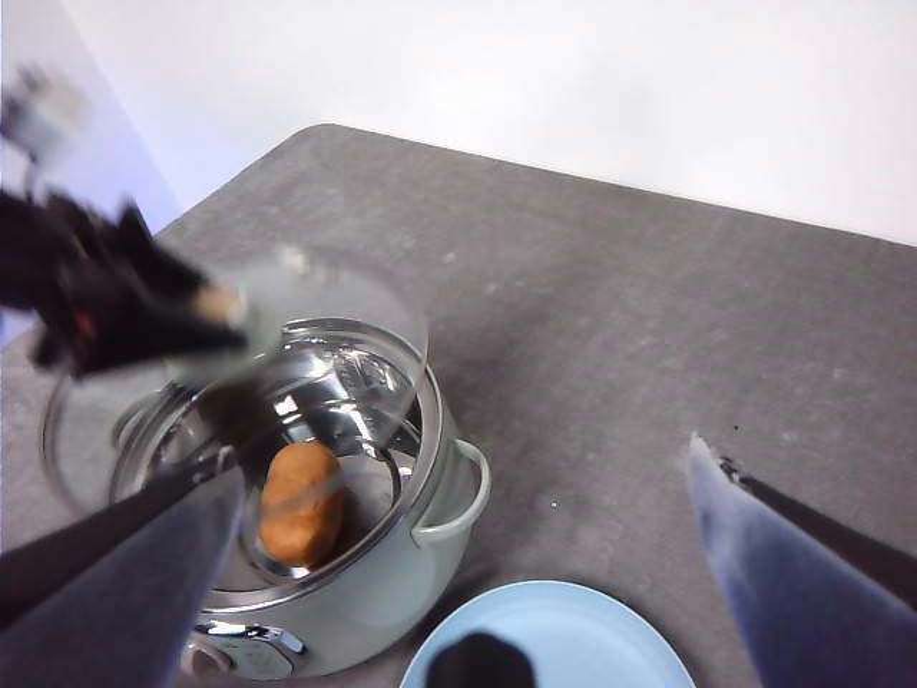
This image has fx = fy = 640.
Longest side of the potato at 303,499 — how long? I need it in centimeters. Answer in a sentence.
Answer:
I'd say 8.9 centimeters.
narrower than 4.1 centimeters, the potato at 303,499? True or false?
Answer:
false
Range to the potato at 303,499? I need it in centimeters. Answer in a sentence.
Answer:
The camera is 44.9 centimeters from the potato at 303,499.
